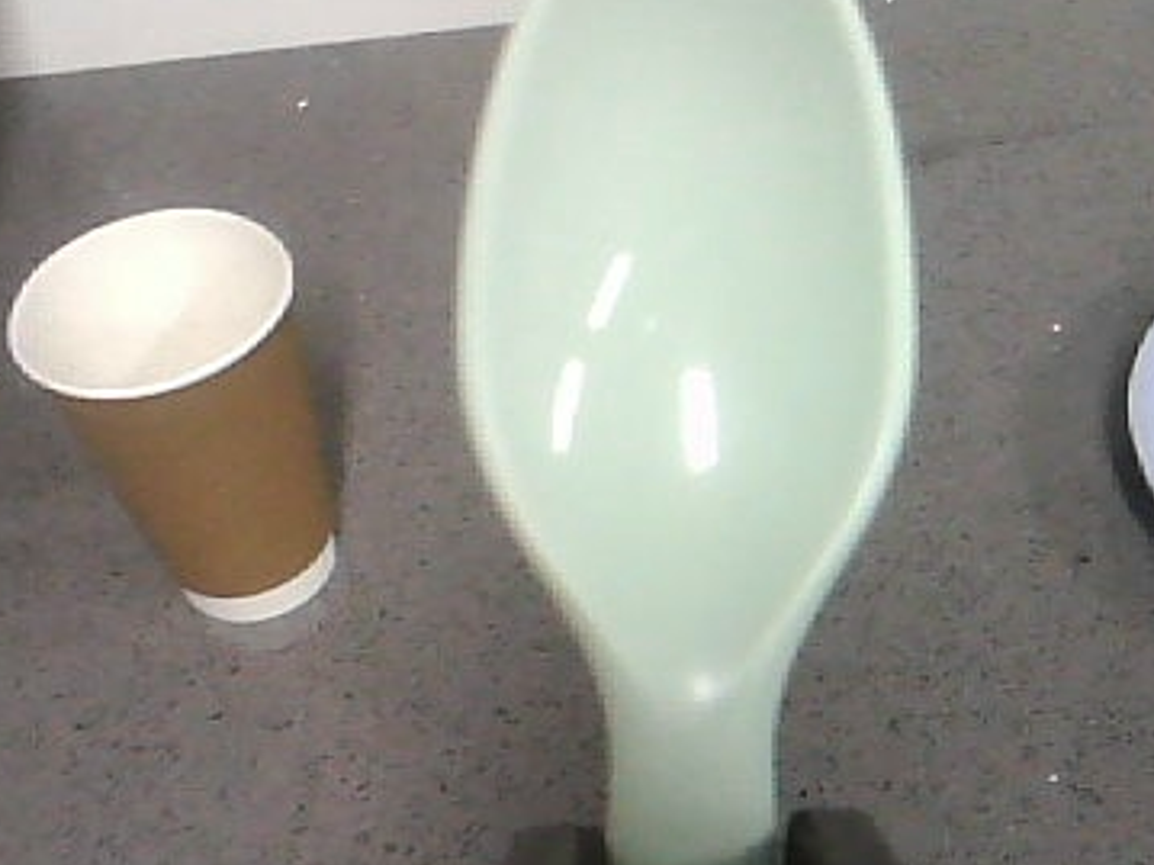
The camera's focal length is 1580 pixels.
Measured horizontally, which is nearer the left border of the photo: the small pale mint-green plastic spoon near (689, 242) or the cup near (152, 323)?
The cup
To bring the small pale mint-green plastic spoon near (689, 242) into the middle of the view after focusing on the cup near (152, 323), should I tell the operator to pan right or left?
Right
